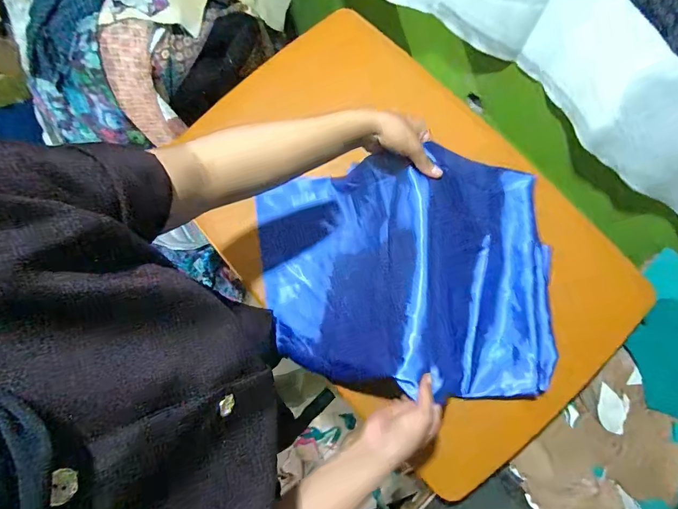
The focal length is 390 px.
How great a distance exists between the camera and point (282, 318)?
2.061ft

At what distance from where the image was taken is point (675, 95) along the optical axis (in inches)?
22.60

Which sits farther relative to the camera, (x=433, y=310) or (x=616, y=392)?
(x=616, y=392)

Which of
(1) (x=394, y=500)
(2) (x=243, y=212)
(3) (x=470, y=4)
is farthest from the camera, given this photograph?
(1) (x=394, y=500)

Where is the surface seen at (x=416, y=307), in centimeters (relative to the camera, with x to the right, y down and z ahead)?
(9.8, 6.7, 48.7)

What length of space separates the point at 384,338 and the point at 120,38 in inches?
32.18

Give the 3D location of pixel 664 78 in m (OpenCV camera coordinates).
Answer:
(0.492, -0.265, 0.576)

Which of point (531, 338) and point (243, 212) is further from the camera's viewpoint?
point (243, 212)

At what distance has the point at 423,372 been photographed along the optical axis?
480 millimetres

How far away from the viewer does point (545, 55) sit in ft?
2.386

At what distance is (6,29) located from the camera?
1.244m

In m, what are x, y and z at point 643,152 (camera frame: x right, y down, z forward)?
(0.532, -0.178, 0.668)

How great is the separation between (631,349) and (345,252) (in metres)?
0.567

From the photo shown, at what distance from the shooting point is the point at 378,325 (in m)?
0.534

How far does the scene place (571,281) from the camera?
0.604 meters

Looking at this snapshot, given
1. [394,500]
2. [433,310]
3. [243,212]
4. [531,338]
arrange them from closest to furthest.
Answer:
1. [433,310]
2. [531,338]
3. [243,212]
4. [394,500]

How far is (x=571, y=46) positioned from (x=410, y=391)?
660 millimetres

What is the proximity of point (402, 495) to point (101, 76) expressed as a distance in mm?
1391

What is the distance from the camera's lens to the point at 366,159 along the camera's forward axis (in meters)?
0.545

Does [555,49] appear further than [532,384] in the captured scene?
Yes

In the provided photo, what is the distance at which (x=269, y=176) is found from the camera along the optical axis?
0.444 meters

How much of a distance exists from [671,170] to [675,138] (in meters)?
0.069

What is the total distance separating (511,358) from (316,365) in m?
0.293
